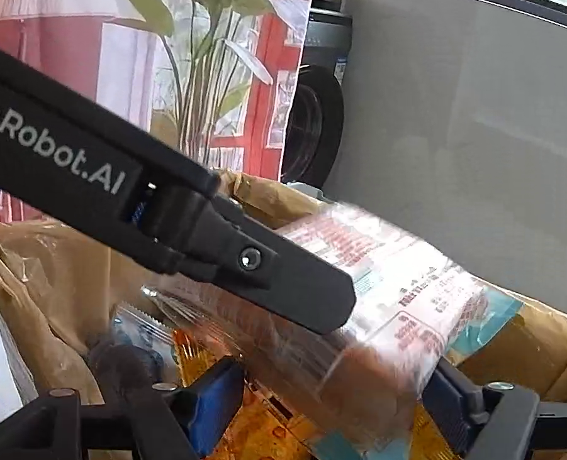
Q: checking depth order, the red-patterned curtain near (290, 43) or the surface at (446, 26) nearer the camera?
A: The red-patterned curtain near (290, 43)
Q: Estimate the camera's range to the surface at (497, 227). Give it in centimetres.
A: ~133.6 centimetres
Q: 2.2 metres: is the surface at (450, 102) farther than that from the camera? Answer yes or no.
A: No
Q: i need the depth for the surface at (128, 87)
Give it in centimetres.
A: ~58.9 centimetres
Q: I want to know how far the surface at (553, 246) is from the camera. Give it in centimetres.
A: ~124.5 centimetres
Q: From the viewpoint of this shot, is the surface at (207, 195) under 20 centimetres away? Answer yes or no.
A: Yes
